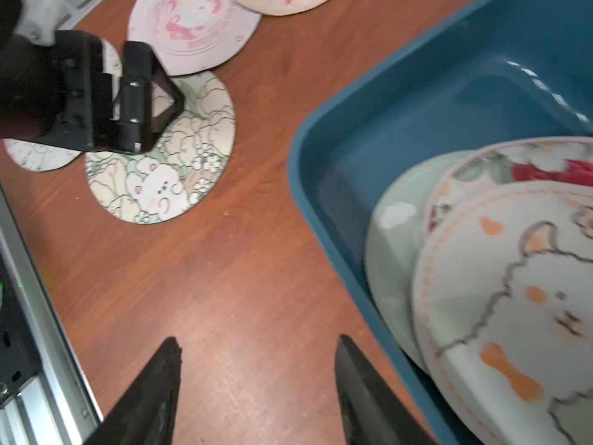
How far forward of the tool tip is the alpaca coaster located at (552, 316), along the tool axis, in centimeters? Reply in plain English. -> Measured along the approach axis, the fingertips are short of the alpaca coaster located at (552, 316) by 6.4 centimeters.
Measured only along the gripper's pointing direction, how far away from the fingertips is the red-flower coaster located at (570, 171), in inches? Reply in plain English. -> The red-flower coaster located at (570, 171) lies ahead of the gripper tips, along the gripper axis, by 4.8 inches.
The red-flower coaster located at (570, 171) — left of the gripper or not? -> no
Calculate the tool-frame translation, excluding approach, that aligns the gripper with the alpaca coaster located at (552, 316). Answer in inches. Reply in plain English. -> In the gripper frame, pointing the fingers straight at the alpaca coaster located at (552, 316) calls for a shift of 7.0 inches right and 2.1 inches down.
